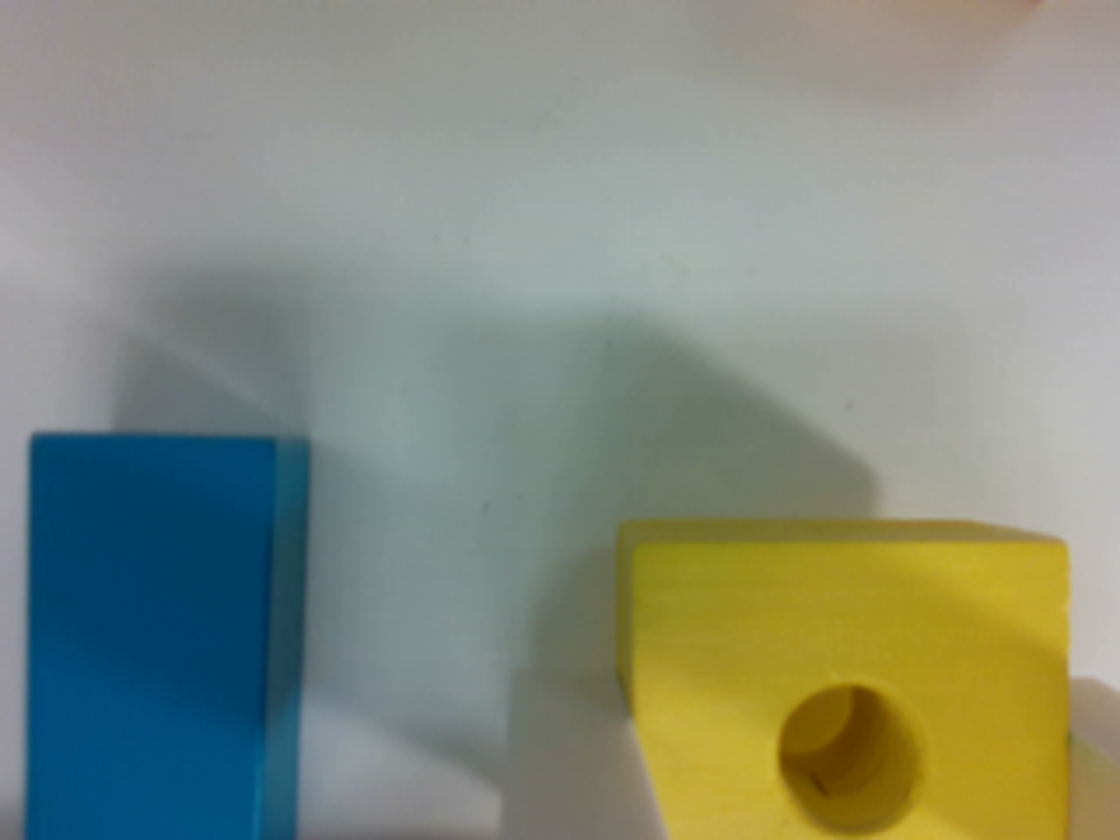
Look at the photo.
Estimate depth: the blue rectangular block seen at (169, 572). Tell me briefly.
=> 126 millimeters.
